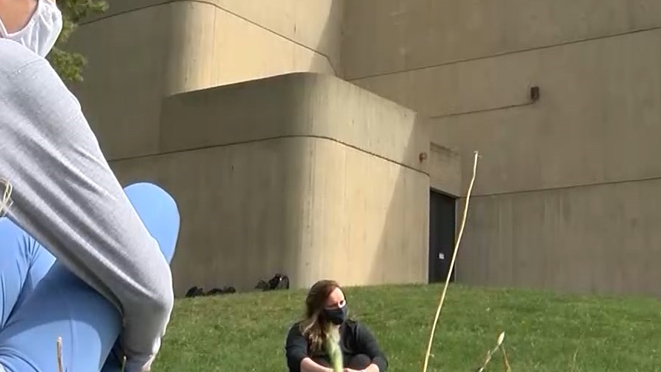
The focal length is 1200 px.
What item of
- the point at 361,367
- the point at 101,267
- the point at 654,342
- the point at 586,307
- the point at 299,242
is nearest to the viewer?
the point at 101,267

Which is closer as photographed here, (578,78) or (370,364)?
(370,364)

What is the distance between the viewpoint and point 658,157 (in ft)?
71.6

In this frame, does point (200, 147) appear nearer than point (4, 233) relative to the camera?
No

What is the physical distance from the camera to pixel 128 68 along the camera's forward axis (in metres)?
22.3

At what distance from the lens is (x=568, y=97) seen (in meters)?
22.8

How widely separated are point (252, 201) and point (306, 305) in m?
13.6

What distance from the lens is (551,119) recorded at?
75.1 ft

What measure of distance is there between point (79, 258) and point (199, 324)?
13542mm

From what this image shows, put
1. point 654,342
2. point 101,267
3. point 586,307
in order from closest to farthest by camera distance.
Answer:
point 101,267 → point 654,342 → point 586,307

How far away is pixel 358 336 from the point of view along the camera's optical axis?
711cm

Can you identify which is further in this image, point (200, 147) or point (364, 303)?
point (200, 147)

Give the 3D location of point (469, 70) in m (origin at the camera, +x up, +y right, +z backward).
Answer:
(2.27, 2.73, -23.83)

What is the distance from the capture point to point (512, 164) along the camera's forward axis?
23.0 meters

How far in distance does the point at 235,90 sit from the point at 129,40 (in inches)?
103

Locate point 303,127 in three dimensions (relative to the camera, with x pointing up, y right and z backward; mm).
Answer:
(968, -454, -19987)

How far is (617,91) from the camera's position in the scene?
73.4 feet

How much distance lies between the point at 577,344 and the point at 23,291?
37.5 feet

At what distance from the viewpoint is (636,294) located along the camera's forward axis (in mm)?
21543

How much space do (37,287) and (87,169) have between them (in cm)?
26

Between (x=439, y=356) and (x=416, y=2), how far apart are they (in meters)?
12.9

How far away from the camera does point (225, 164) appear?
20915mm

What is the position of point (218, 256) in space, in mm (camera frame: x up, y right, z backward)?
(-1215, -1952, -20832)
